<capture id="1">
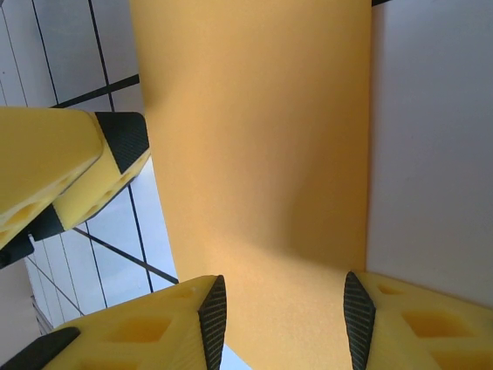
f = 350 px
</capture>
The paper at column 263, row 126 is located 0.046m from the end effector's fingertips.
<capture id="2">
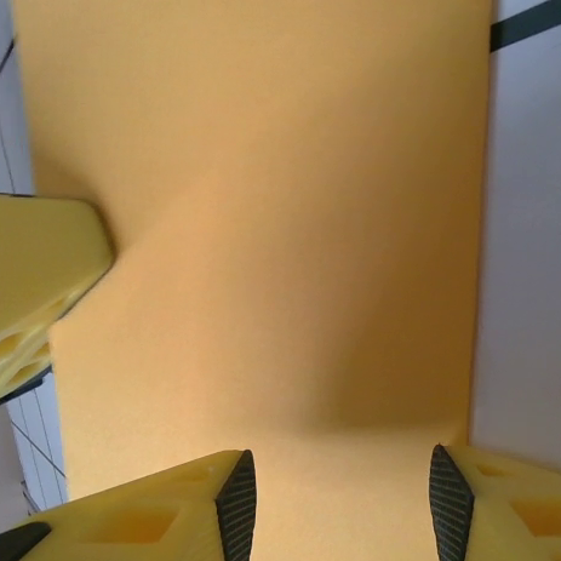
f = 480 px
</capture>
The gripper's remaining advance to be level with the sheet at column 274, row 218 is 0.029m.
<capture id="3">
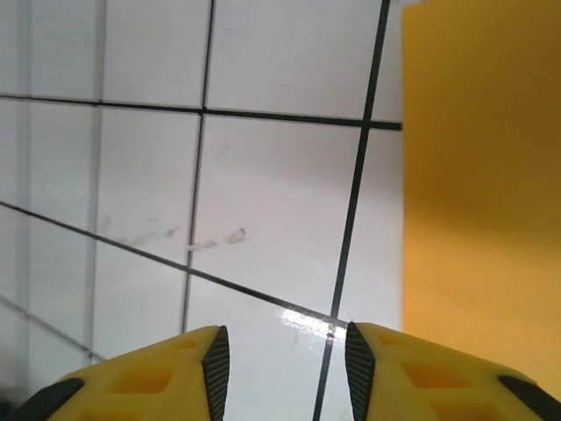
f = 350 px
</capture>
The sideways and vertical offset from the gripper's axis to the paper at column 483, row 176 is 0.082m to the right and 0.023m up.
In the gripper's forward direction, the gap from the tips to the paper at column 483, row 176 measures 0.066m.
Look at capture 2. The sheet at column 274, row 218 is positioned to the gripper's left.
